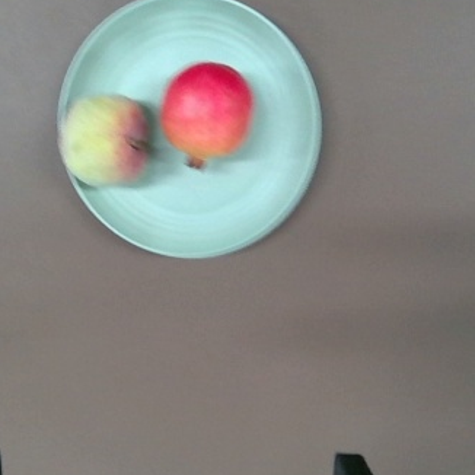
From the camera's view, does the plate at <249, 200> sit to the right or to the left of the yellowish fruit at <104, 140>?
Right.
Does the yellowish fruit at <104, 140> span more than 48mm in width? (yes/no)
Yes.
relative to the plate at <249, 200>, is the red fruit at <207, 112> down or up in the photo
Up.
To get to the red fruit at <207, 112>, must the yellowish fruit at <104, 140> move right or left in the picture?
Right.
